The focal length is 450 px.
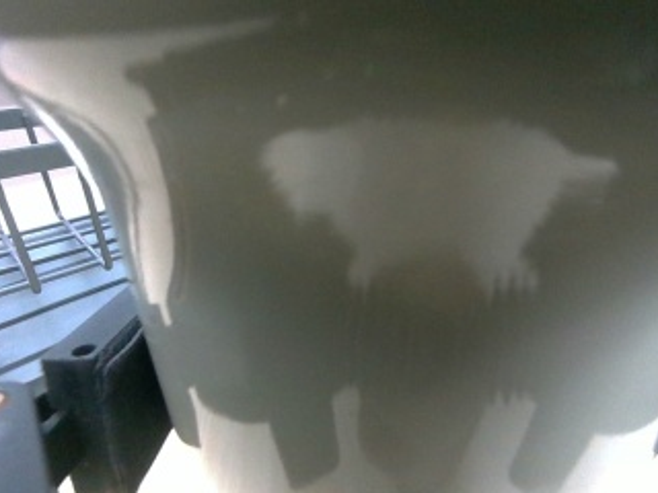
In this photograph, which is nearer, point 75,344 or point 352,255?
point 352,255

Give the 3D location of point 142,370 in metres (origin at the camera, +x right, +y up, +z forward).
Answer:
(-0.030, -0.020, 0.075)

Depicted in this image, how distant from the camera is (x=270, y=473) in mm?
66

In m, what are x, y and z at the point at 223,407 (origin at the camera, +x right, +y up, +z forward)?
(-0.015, -0.023, 0.064)

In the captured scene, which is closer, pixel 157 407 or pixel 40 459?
pixel 40 459

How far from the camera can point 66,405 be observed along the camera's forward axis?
0.223 ft

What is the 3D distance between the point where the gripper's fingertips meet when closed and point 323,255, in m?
0.068

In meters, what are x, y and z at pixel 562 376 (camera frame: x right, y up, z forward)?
(0.028, -0.016, 0.052)

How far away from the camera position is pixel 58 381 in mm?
67

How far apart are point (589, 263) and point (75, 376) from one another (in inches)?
2.73

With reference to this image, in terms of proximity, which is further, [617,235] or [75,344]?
[75,344]

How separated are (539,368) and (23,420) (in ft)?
0.220

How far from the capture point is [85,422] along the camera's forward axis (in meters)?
0.068

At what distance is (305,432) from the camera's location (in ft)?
0.197

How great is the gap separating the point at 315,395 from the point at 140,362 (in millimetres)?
34

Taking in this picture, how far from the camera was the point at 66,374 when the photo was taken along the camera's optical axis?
67 millimetres

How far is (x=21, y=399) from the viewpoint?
6.6 cm

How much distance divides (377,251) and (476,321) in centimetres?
1.4

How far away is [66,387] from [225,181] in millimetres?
44

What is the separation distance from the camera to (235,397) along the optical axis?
0.061m

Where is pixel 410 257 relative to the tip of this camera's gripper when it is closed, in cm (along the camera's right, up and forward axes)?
(-0.9, 0.6, -6.7)

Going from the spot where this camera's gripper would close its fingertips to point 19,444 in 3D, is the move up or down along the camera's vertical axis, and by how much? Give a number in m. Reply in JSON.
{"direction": "down", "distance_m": 0.017}

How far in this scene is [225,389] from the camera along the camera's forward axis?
2.43 inches

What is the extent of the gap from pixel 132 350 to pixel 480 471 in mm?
55
